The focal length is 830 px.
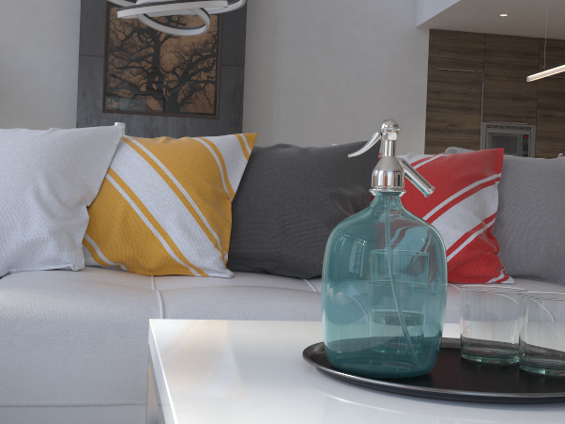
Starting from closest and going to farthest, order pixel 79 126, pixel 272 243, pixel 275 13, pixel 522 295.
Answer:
pixel 522 295, pixel 272 243, pixel 79 126, pixel 275 13

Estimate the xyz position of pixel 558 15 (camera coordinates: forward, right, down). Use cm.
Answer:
(768, 253, -180)

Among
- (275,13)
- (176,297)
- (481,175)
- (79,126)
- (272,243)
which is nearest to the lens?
(176,297)

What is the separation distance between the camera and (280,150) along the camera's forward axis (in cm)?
242

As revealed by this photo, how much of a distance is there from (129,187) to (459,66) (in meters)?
6.76

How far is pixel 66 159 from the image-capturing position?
7.31ft

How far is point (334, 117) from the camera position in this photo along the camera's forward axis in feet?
27.0

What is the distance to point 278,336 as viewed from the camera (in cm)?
109

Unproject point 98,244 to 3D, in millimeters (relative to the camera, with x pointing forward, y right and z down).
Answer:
(2195, -488, 87)

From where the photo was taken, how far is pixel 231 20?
7.69 metres

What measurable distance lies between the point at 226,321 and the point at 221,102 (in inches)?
259

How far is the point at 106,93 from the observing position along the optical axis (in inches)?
294

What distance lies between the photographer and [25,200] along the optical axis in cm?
212

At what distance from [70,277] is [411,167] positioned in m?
1.29

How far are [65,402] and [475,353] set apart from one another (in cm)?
89

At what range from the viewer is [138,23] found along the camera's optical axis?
7.51m

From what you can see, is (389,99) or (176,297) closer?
(176,297)

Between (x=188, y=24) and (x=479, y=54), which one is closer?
(x=188, y=24)

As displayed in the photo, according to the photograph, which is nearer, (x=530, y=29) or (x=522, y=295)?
(x=522, y=295)

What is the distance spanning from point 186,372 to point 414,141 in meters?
7.73

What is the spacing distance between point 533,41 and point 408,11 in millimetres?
1370

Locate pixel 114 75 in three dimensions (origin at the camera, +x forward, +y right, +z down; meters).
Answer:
(7.48, -1.51, -1.22)

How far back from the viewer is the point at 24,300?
1592mm
